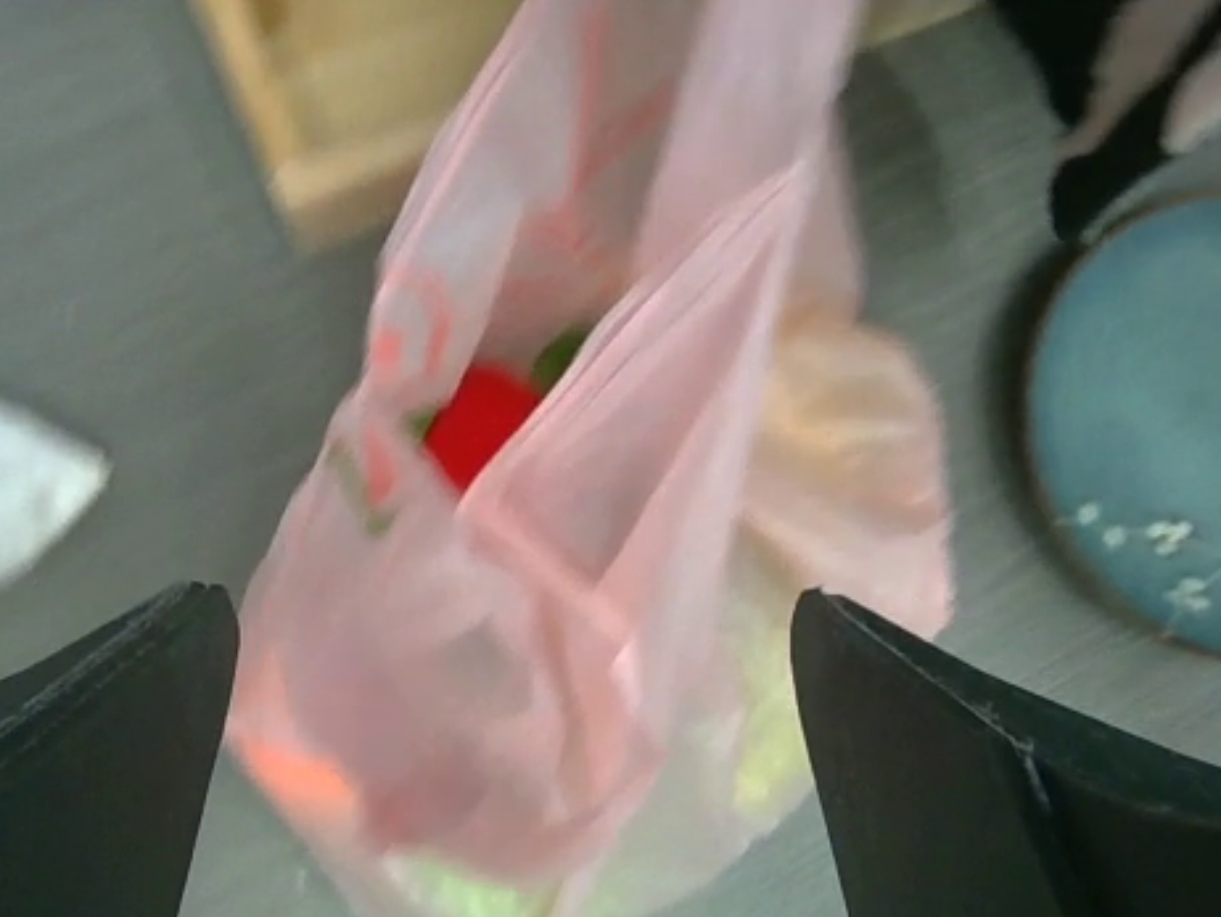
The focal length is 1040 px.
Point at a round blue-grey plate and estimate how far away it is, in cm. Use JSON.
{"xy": [1203, 366], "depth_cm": 47.5}
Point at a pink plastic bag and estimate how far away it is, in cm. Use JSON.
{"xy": [498, 712], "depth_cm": 29.1}
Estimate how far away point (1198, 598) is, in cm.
45.6
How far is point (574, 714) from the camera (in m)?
0.28
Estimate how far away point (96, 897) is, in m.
0.10
